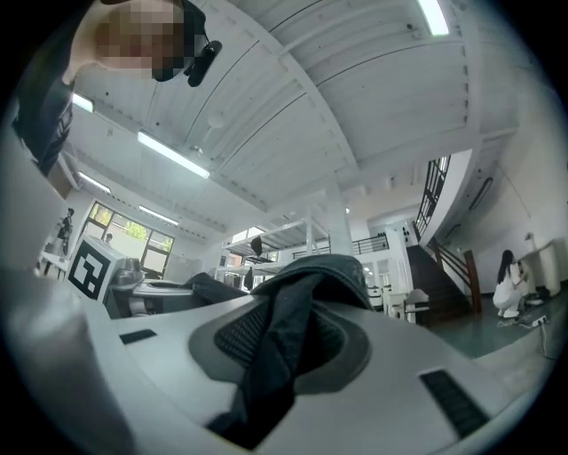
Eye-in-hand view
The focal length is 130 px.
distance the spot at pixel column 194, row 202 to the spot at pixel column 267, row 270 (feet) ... 8.3
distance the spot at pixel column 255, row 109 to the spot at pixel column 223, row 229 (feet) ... 11.4
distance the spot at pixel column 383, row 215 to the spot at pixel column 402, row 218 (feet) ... 3.4
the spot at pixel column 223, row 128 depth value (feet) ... 4.5
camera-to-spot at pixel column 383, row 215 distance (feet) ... 20.0
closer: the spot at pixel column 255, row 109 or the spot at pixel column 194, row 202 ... spot at pixel column 255, row 109
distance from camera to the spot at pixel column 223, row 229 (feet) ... 12.9
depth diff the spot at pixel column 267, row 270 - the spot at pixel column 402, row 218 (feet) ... -13.0
